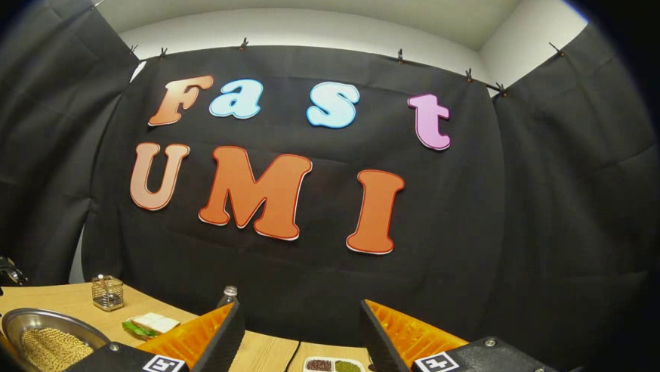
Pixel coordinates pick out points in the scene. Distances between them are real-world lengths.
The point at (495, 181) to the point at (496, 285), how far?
45.4 cm

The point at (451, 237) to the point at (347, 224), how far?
37.6 cm

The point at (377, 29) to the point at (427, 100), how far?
120.5 cm

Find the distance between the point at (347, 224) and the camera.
75.2 cm

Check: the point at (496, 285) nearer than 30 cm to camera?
no

